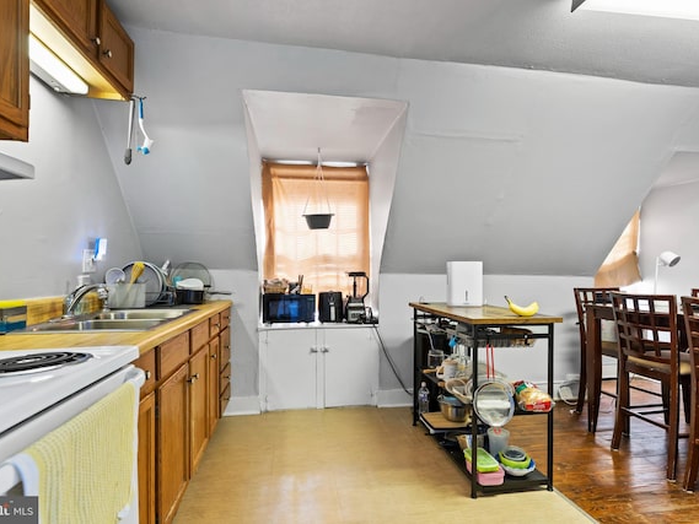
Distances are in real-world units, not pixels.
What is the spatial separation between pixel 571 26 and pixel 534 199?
1.33 metres

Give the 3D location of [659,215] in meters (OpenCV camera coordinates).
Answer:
(3.23, -0.49, 4.32)

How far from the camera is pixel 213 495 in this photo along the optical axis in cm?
201

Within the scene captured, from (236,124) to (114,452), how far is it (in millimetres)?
2040

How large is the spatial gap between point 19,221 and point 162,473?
1186mm

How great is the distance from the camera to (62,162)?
201cm

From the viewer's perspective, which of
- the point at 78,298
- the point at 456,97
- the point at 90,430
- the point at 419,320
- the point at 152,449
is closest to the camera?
the point at 90,430

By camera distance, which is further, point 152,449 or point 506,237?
point 506,237

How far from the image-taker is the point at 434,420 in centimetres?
255

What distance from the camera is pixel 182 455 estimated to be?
1766 millimetres

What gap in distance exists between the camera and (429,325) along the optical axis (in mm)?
2879

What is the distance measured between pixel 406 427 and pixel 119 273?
2.12 m

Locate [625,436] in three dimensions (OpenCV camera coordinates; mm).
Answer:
(1812, 1144, 2711)

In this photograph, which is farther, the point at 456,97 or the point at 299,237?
the point at 299,237

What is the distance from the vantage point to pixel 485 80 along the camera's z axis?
2500 millimetres

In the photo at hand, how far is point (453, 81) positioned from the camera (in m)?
2.48

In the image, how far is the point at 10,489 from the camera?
57 centimetres

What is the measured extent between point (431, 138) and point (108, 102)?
1.94 m

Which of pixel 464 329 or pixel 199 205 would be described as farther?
pixel 199 205

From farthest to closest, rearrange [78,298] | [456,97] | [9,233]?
[456,97], [78,298], [9,233]

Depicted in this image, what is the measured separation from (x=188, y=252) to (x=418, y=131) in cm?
186

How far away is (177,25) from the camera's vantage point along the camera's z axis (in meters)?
2.06

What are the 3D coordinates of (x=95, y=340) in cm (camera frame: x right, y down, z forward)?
(-81, 25, 131)
